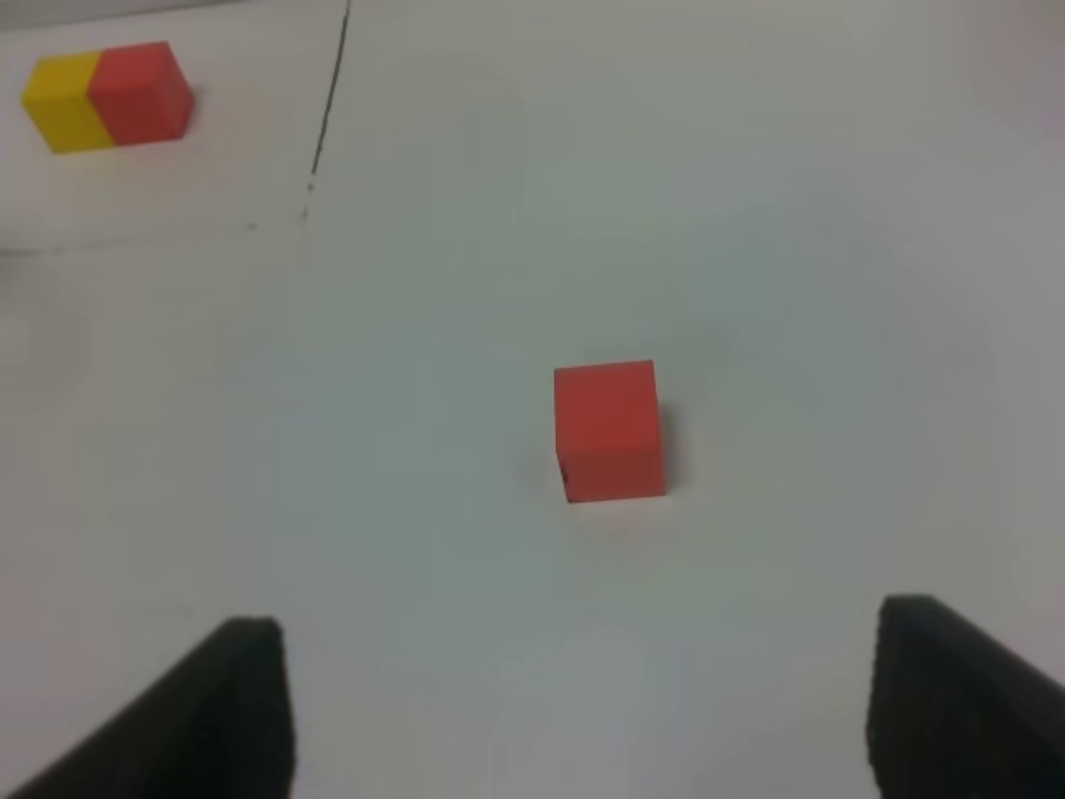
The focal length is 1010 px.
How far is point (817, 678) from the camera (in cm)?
34.2
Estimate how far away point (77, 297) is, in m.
0.501
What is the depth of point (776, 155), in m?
0.506
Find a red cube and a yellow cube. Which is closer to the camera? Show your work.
Red cube: pixel (608, 431), depth ≈ 36.7 cm
Yellow cube: pixel (57, 104), depth ≈ 53.7 cm
Depths: 36.7 < 53.7
Closer: red cube
